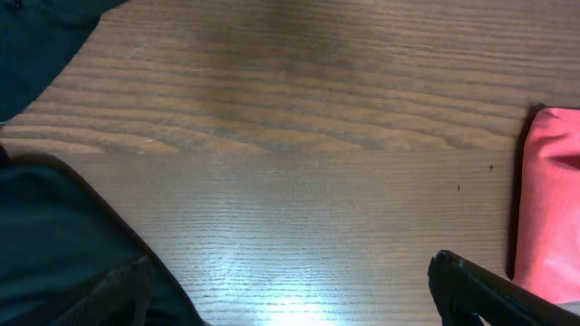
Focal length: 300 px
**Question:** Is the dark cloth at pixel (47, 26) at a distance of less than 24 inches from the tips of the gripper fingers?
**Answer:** Yes

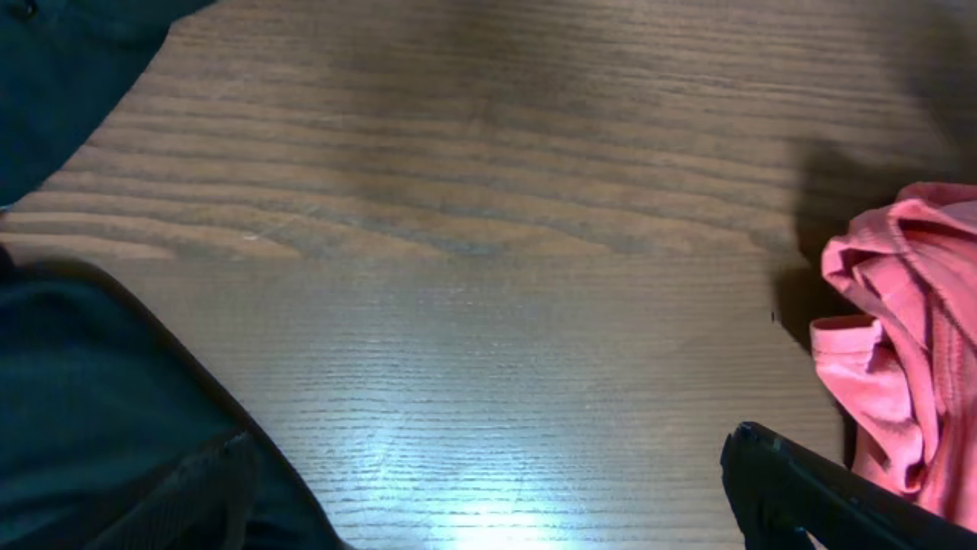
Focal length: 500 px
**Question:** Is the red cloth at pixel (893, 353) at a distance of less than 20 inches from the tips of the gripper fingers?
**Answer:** Yes

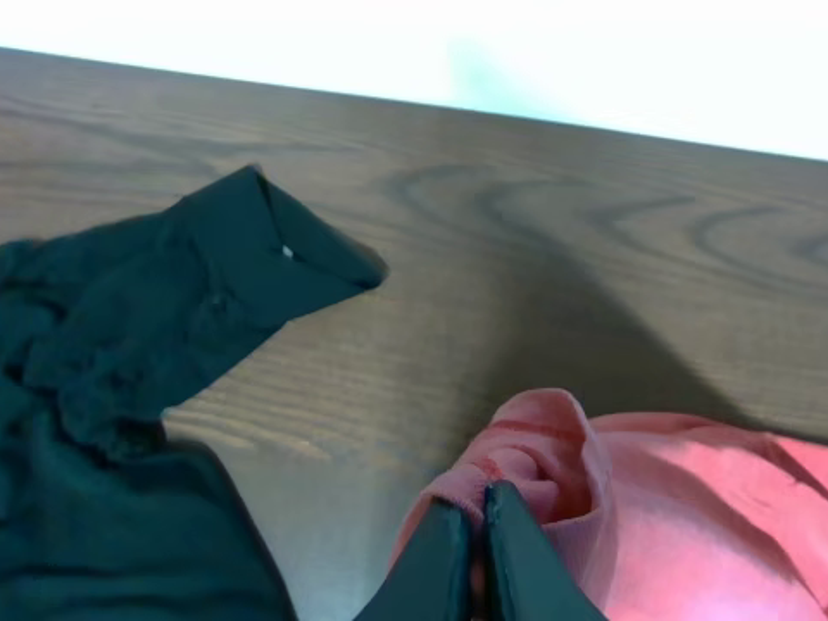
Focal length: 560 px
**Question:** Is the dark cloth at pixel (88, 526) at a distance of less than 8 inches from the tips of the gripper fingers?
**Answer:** No

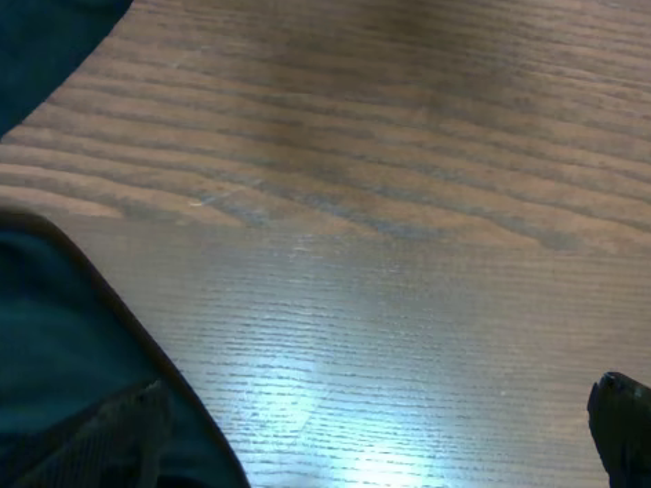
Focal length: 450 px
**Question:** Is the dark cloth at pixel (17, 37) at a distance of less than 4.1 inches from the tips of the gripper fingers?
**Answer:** No

